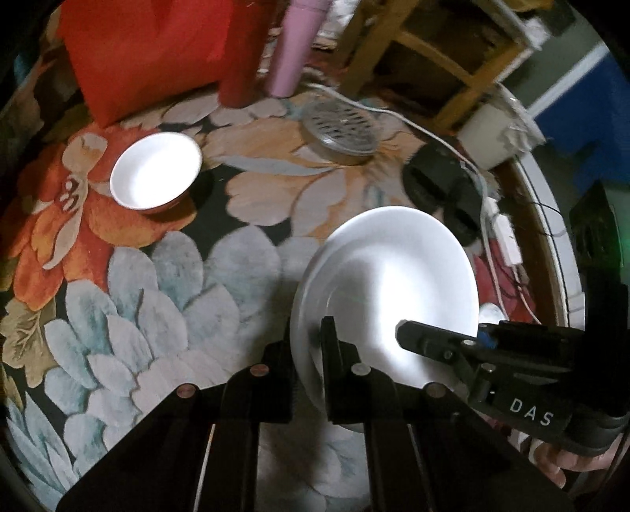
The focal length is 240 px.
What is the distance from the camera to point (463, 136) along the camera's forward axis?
0.575 metres

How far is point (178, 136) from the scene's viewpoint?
8.90 inches

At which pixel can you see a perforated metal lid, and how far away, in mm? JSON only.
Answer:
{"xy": [341, 130], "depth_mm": 338}

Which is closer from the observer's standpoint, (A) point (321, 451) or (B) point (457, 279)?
(B) point (457, 279)

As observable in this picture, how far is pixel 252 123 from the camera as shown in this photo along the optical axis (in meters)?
0.331

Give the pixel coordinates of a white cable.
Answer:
[488, 205]

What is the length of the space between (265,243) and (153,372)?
0.192 metres

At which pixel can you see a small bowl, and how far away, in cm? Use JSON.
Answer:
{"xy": [156, 177], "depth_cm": 23.2}

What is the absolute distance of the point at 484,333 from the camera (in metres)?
0.116

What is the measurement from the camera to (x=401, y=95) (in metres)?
0.550

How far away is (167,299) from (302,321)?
186 mm

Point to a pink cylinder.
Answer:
[295, 51]

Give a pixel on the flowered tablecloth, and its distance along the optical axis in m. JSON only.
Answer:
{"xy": [165, 307], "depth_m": 0.213}

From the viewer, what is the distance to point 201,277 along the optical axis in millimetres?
237

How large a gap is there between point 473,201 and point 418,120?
293 mm

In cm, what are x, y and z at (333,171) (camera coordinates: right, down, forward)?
(2.9, -13.7, 34.8)

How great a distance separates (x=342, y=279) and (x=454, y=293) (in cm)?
6.8

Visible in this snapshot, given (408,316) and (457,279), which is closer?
(457,279)

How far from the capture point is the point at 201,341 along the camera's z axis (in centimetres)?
21.6

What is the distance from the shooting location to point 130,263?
8.31 inches

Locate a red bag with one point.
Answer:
(158, 59)

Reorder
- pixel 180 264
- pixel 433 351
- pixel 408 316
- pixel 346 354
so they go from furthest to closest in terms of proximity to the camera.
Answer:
1. pixel 180 264
2. pixel 408 316
3. pixel 433 351
4. pixel 346 354

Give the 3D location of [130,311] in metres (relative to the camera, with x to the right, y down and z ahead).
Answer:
(-0.193, 0.052, 0.197)
